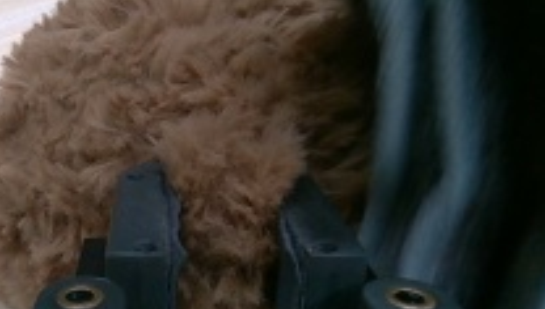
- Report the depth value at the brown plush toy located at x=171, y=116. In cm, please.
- 10.6 centimetres.
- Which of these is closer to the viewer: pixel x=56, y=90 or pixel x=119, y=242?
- Pixel x=119, y=242.
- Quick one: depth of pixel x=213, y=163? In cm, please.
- 9.6 centimetres.
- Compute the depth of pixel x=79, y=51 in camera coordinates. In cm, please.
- 11.6 centimetres.
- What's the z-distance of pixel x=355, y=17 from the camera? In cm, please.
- 10.9 centimetres.
